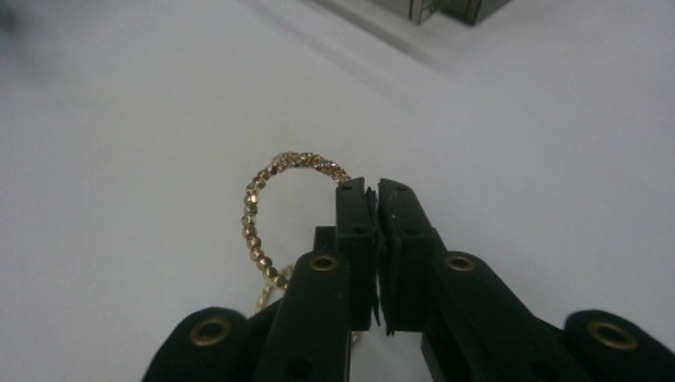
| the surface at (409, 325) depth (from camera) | 0.080 metres |
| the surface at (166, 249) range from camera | 0.161 metres |
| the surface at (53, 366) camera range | 0.136 metres |
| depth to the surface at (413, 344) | 0.137 metres |
